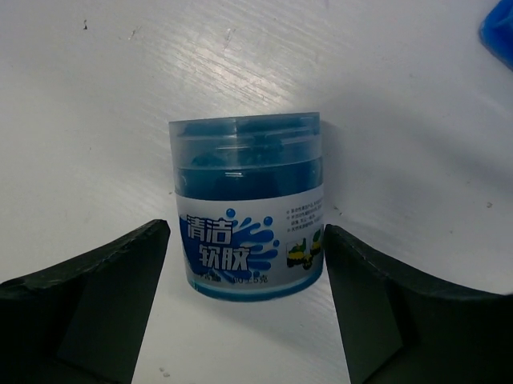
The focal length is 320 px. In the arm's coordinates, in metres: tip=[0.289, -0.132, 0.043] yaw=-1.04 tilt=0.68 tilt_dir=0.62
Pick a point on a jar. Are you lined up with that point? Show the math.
Jar: pixel (247, 211)
Spot straight below the gripper: (243, 229)
Offset right in the picture ≈ 0.005 m
Offset up in the picture ≈ 0.019 m
Picture right, in the arm's axes = (cos(yaw), sin(yaw)) = (cos(-1.04), sin(-1.04)) = (0.506, -0.862)
Picture up, in the arm's axes = (-sin(yaw), cos(yaw)) = (0.862, 0.506)
Move = offset right · picture right + offset up · picture up = 0.005 · (0.506, -0.862) + 0.019 · (0.862, 0.506) = (0.019, 0.005) m
Target = tip + move = (0.289, -0.132) + (0.019, 0.005) = (0.308, -0.127) m
Distance to move = √(0.019² + 0.005²) = 0.01965 m
Lined up (within 0.02 m)? 0.01965 < 0.02, so yes
